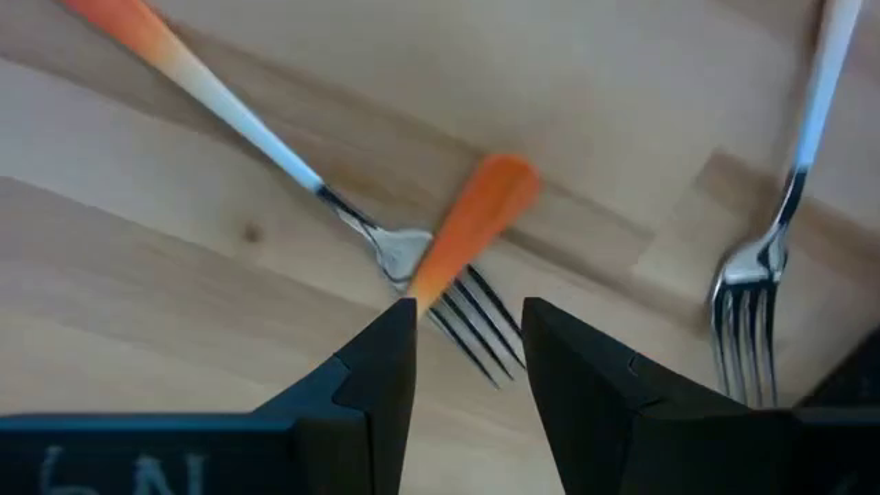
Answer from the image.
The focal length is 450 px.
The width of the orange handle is 16 mm.
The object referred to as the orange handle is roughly 49 mm long.
